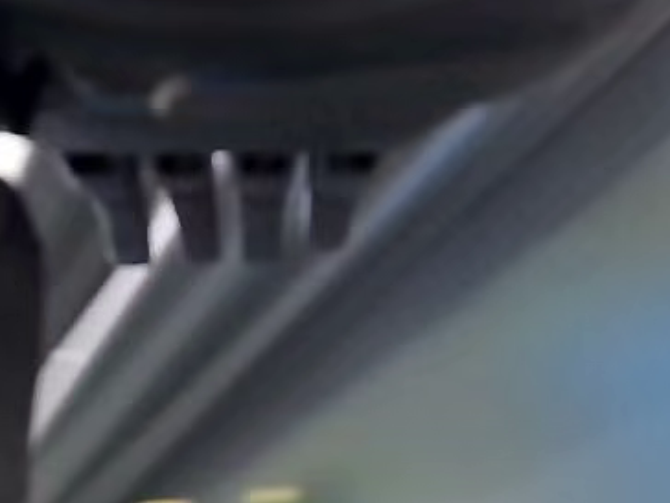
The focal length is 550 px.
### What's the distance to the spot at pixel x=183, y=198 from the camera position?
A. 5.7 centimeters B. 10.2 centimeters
B

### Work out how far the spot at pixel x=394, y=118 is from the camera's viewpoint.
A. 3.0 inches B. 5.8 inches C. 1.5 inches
A

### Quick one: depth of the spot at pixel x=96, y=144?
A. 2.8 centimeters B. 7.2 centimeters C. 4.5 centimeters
B

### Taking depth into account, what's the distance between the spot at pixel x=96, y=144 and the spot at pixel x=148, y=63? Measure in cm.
1.9 centimeters.

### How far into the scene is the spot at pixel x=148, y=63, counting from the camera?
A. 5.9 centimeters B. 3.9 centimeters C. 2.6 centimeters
A

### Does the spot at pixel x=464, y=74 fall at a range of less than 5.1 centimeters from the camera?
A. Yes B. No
B

